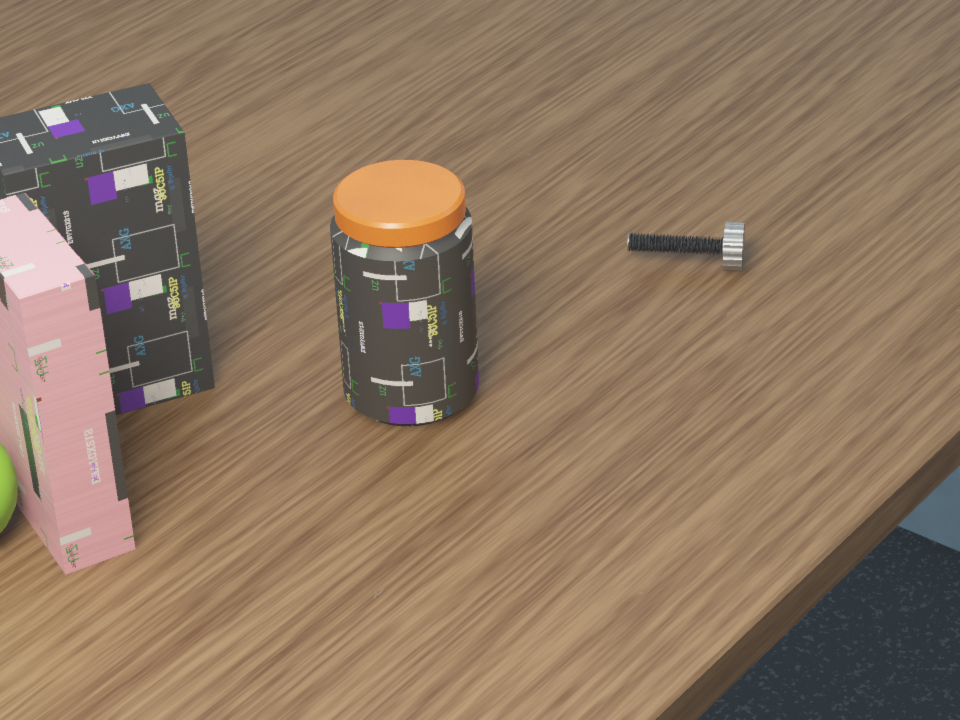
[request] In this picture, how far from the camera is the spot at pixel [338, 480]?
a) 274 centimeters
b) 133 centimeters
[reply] b) 133 centimeters
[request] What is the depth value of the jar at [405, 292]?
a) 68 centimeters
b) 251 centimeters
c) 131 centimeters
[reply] c) 131 centimeters
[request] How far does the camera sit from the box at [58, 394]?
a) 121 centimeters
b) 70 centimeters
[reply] a) 121 centimeters
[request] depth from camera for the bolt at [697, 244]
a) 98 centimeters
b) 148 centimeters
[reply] b) 148 centimeters
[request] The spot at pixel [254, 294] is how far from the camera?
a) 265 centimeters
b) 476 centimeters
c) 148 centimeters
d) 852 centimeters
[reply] c) 148 centimeters
